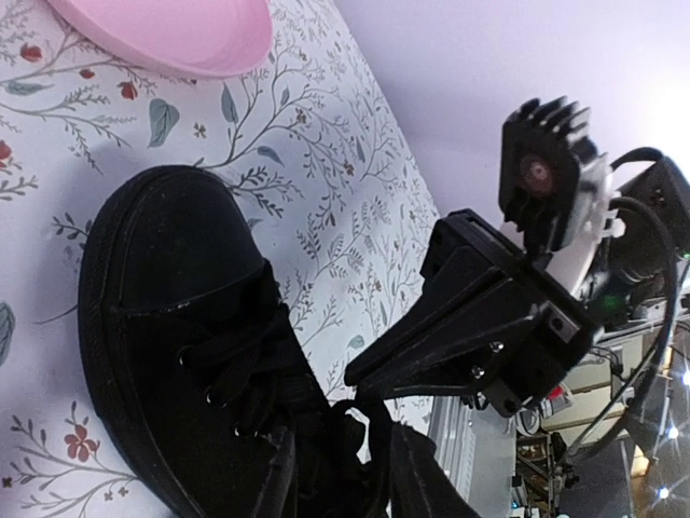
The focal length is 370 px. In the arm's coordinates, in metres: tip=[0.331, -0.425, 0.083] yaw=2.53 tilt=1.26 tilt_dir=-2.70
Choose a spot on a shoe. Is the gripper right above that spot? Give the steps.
Shoe: at (211, 405)
Spot straight below the gripper: (238, 436)
Offset right in the image ≈ -0.012 m
Offset up in the image ≈ 0.010 m
Image right, in the arm's axes = (cos(yaw), sin(yaw)) = (cos(2.53), sin(2.53)) = (-0.819, 0.574)
Image up, in the arm's axes = (-sin(yaw), cos(yaw)) = (-0.574, -0.819)
Move = offset right * image right + offset up * image up = -0.012 * (-0.819, 0.574) + 0.010 * (-0.574, -0.819) = (0.004, -0.015) m
Target = tip + move = (0.331, -0.425) + (0.004, -0.015) = (0.335, -0.440) m
Distance to move = sqrt(0.004^2 + (-0.015)^2) = 0.016 m
Lined up (within 0.02 m)? 0.016 < 0.02, so yes
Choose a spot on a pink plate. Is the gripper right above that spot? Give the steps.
Pink plate: at (188, 38)
Spot straight below the gripper: (238, 436)
Offset right in the image ≈ -0.062 m
Offset up in the image ≈ 0.210 m
Image right, in the arm's axes = (cos(yaw), sin(yaw)) = (cos(2.53), sin(2.53)) = (-0.819, 0.574)
Image up, in the arm's axes = (-sin(yaw), cos(yaw)) = (-0.574, -0.819)
Move = offset right * image right + offset up * image up = -0.062 * (-0.819, 0.574) + 0.210 * (-0.574, -0.819) = (-0.070, -0.208) m
Target = tip + move = (0.331, -0.425) + (-0.070, -0.208) = (0.261, -0.633) m
Distance to move = sqrt((-0.070)^2 + (-0.208)^2) = 0.219 m
Lined up (within 0.02 m)? 0.219 >= 0.02, so no
